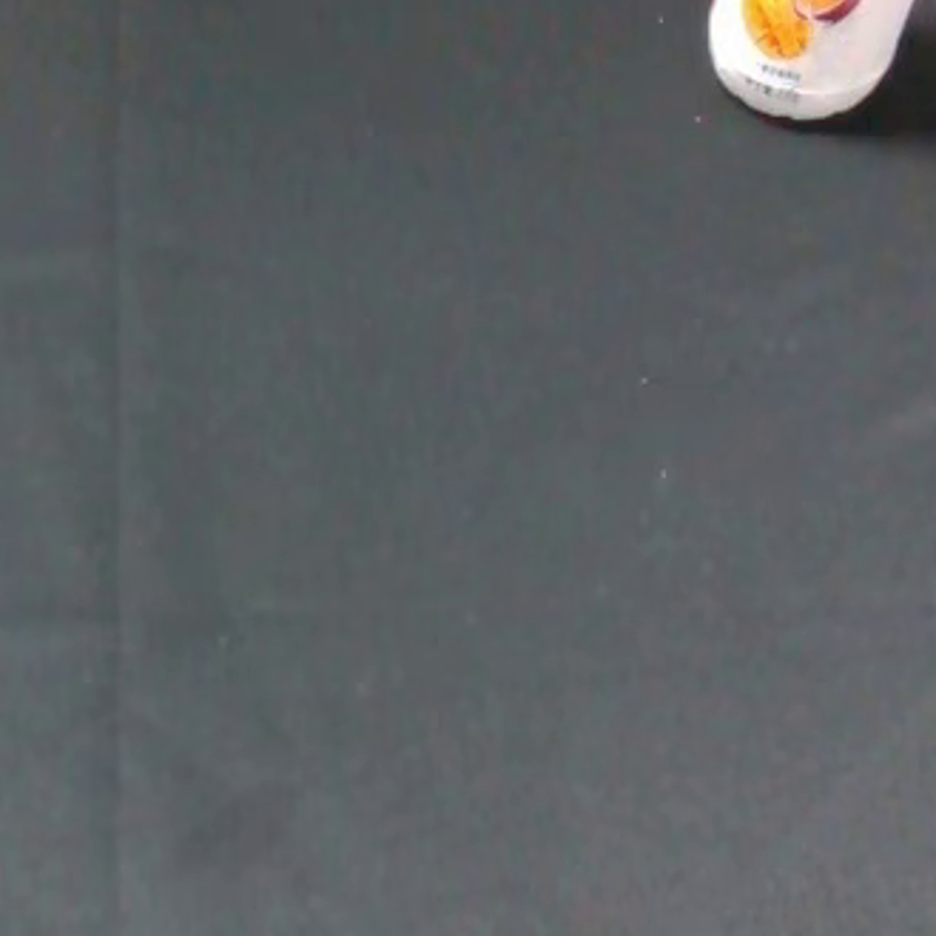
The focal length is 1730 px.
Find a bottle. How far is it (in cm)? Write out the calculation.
Pixel: (809, 27)
Endpoints: (709, 36), (900, 36)
Apparent size = 900 − 709 = 191 px
True size ≈ 4.8 cm
Depth = focal length × true size ÷ apparent size = 1730 × 4.8 ÷ 191 = 43.5 cm
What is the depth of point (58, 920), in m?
0.356
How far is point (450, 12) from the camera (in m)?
0.495
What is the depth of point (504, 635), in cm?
39.1
